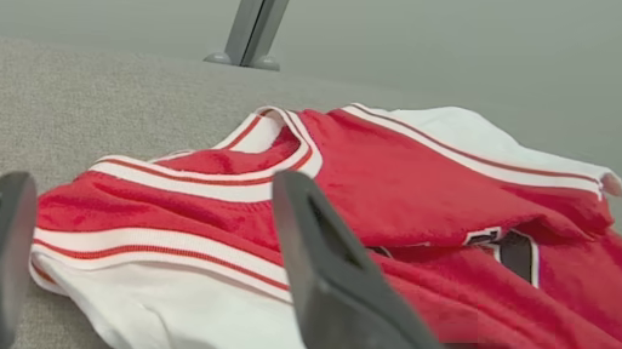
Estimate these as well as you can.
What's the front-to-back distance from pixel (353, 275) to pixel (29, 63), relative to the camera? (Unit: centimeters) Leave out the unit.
28.8
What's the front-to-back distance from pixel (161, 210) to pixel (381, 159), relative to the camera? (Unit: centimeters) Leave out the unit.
12.3
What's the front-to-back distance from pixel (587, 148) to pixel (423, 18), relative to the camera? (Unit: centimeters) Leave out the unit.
27.7
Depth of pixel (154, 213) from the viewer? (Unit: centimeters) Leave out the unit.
24.5
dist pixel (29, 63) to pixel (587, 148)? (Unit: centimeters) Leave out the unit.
47.4
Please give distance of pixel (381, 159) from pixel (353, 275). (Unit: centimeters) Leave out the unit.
28.9
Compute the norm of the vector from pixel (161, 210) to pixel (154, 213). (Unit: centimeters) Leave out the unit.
0.4
